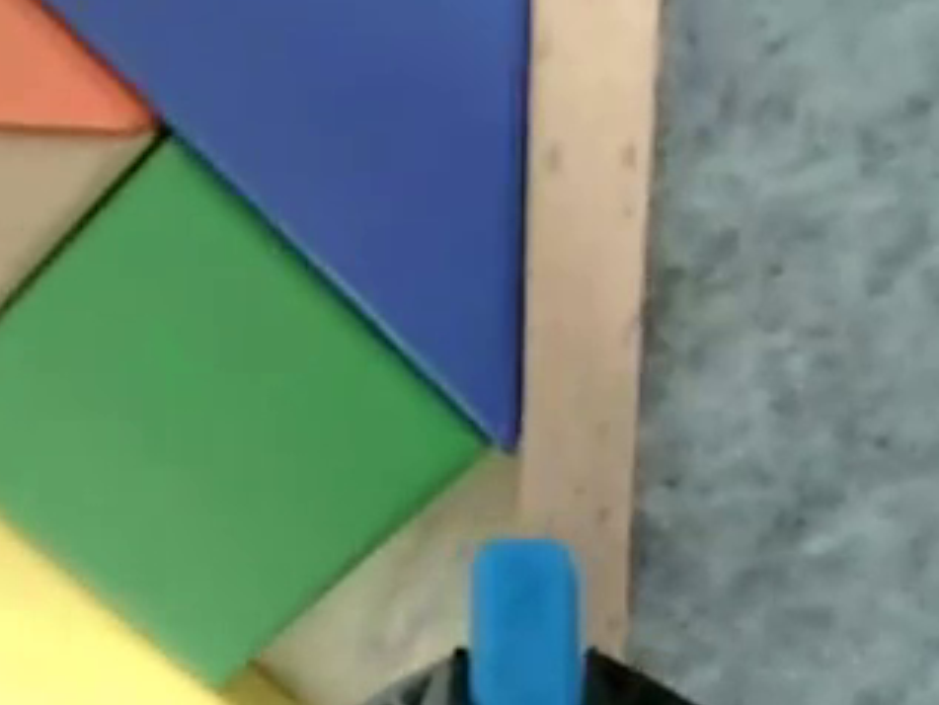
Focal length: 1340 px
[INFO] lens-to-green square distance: 11.1cm
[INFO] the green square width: 3.4cm
